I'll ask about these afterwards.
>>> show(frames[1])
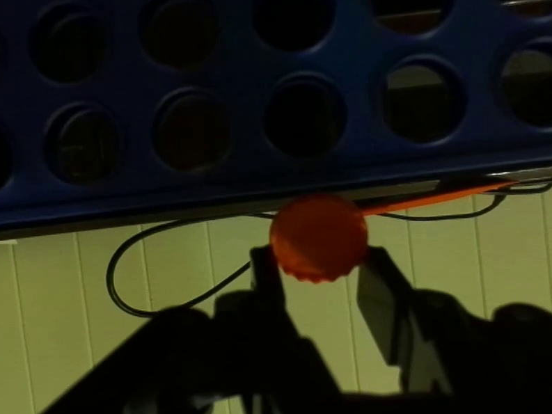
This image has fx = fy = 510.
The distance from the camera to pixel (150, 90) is 15 cm.
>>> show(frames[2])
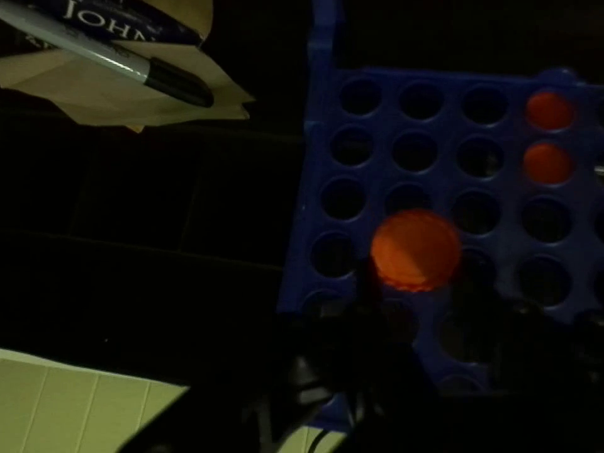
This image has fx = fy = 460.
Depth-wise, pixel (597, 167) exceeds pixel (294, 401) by 11 cm.
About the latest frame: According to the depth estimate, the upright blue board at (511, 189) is 23 cm from the camera.
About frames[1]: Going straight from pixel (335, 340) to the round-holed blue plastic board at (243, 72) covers 53 cm.
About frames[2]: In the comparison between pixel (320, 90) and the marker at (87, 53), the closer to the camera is pixel (320, 90).
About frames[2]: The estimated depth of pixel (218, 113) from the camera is 40 cm.
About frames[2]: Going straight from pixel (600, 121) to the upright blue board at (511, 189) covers 6 cm.
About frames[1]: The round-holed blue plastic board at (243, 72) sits 15 cm from the camera.
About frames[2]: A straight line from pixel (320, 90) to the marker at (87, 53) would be 16 cm long.
